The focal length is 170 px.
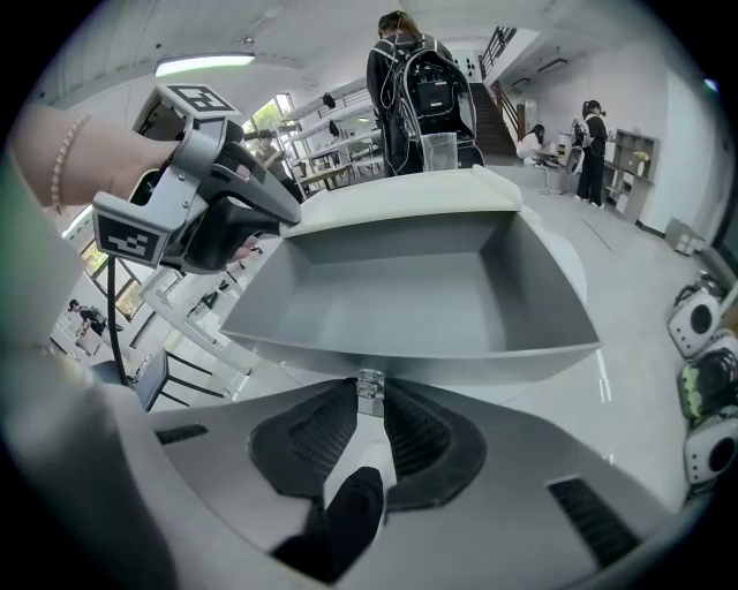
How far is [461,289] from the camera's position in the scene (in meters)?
0.151

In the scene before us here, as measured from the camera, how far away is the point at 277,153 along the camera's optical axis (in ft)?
7.131

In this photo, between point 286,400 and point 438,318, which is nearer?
point 286,400

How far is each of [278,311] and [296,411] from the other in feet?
0.452

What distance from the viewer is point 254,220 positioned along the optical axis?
15.5 cm

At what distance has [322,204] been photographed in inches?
8.43

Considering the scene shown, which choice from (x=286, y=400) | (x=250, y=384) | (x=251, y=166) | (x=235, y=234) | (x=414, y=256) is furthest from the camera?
(x=250, y=384)

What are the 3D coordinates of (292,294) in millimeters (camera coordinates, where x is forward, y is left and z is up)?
(204, 95, 0)

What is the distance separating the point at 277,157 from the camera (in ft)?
7.251

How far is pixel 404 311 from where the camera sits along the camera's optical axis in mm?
153

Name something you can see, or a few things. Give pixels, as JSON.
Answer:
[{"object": "small clear knob", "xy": [367, 387]}]

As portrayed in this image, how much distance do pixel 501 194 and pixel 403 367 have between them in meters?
0.179

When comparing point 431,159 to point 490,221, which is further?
point 431,159

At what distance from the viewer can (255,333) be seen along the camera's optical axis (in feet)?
0.500

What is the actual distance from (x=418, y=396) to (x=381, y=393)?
3.0 cm

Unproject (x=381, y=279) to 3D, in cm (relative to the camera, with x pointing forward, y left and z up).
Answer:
(18.8, -1.2, 1.7)

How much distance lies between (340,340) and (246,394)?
46.26 inches

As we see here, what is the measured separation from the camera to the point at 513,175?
209.2 centimetres
